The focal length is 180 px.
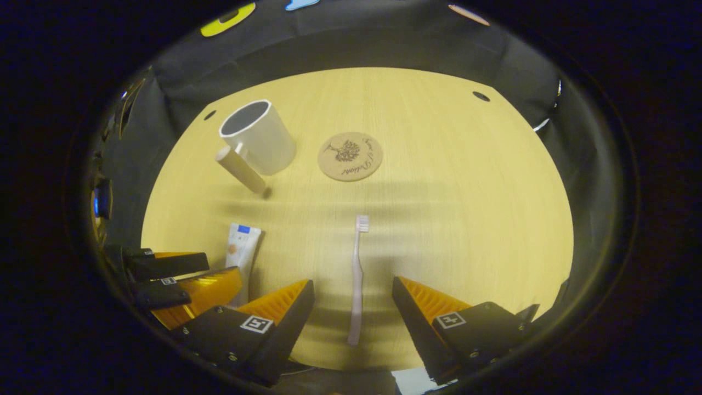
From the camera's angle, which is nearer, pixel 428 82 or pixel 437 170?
pixel 437 170

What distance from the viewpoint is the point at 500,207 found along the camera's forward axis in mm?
165

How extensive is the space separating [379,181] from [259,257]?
0.17m

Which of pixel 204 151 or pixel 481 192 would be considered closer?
pixel 481 192

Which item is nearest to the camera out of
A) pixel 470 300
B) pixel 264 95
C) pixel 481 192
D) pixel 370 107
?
pixel 470 300

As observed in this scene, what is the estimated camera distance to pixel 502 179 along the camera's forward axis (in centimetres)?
17.7

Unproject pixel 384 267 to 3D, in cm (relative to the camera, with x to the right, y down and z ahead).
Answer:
(3.2, 7.3, 16.2)

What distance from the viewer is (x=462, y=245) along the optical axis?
0.16 meters

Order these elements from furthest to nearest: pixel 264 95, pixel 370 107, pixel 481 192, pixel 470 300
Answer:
1. pixel 264 95
2. pixel 370 107
3. pixel 481 192
4. pixel 470 300

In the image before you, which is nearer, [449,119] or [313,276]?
[313,276]

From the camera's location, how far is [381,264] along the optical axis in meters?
0.16

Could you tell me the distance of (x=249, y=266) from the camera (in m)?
0.17

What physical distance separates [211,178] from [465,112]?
45.9 cm

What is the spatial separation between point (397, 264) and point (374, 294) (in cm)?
4.3

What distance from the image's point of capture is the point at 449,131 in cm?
21.1

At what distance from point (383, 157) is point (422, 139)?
0.214ft

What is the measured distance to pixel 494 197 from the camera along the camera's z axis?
170mm

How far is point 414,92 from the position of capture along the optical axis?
0.25 m

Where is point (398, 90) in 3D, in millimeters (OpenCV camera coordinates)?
(85, -230, 252)

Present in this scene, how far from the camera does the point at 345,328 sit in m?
0.14

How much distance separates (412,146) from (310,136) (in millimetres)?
140

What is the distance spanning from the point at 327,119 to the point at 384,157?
0.12 metres

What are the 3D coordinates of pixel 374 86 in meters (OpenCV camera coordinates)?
(0.044, -0.249, 0.264)
